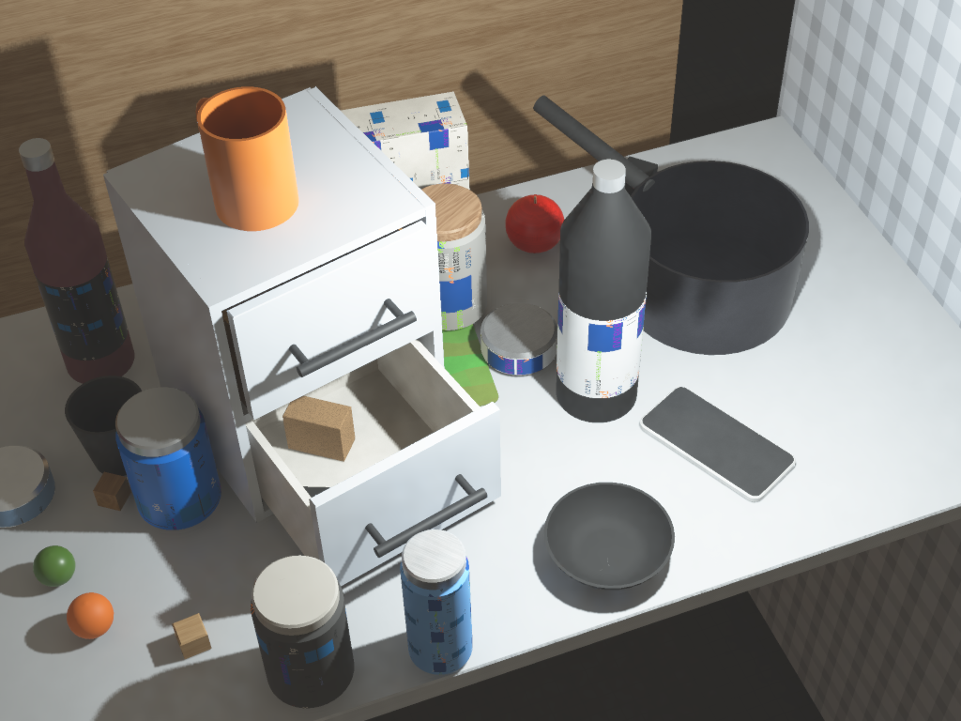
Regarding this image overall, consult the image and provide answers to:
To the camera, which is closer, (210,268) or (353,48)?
(210,268)

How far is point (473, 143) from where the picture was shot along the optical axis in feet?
7.173

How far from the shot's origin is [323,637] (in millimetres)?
1245

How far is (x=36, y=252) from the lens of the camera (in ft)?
4.802

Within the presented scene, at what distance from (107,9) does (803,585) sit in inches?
51.98

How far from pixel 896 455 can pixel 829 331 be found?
0.184m

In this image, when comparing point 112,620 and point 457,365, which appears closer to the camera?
point 112,620

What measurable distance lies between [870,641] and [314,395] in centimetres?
97.5

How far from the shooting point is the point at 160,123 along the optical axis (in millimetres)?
1964

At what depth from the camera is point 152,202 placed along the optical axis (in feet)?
4.376

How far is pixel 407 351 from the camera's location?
1.482m

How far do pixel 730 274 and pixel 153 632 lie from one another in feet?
2.514

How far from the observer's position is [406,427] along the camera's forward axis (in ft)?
5.014

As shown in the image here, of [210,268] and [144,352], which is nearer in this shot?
[210,268]

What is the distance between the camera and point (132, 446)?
137.0cm

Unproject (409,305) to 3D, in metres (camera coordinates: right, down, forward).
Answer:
(-0.067, -0.052, 1.374)

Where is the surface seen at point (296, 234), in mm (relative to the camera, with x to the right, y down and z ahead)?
(-165, -113, 1300)
